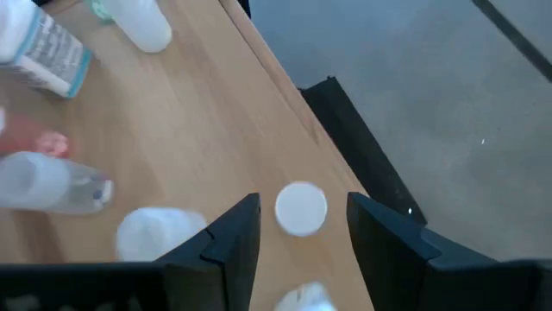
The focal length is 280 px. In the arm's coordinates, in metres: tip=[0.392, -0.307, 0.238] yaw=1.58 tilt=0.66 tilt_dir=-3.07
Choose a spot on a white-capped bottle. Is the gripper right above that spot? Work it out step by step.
White-capped bottle: pixel (301, 207)
Going straight down, the gripper lands at: (303, 221)
Error right in the picture: about -0.001 m
Error up in the picture: about 0.009 m
Picture right, in the arm's axes = (cos(yaw), sin(yaw)) = (cos(1.58), sin(1.58)) = (-0.009, 1.000)
Picture up, in the arm's axes = (-sin(yaw), cos(yaw)) = (-1.000, -0.009)
Move = error right * picture right + error up * picture up = -0.001 * (-0.009, 1.000) + 0.009 * (-1.000, -0.009) = (-0.009, -0.001) m
Target = tip + move = (0.392, -0.307) + (-0.009, -0.001) = (0.383, -0.308) m
Length of the move = sqrt((-0.009)^2 + (-0.001)^2) = 0.009 m
Lined up (within 0.02 m)? 0.009 < 0.02, so yes
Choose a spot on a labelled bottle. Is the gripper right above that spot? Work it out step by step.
Labelled bottle: pixel (43, 47)
Going straight down, the gripper lands at: (303, 221)
Error right in the picture: about -0.179 m
Error up in the picture: about 0.116 m
Picture right, in the arm's axes = (cos(yaw), sin(yaw)) = (cos(1.58), sin(1.58)) = (-0.009, 1.000)
Picture up, in the arm's axes = (-sin(yaw), cos(yaw)) = (-1.000, -0.009)
Move = error right * picture right + error up * picture up = -0.179 * (-0.009, 1.000) + 0.116 * (-1.000, -0.009) = (-0.114, -0.180) m
Target = tip + move = (0.392, -0.307) + (-0.114, -0.180) = (0.278, -0.487) m
Length of the move = sqrt((-0.114)^2 + (-0.180)^2) = 0.213 m
Lined up (within 0.02 m)? 0.213 >= 0.02, so no
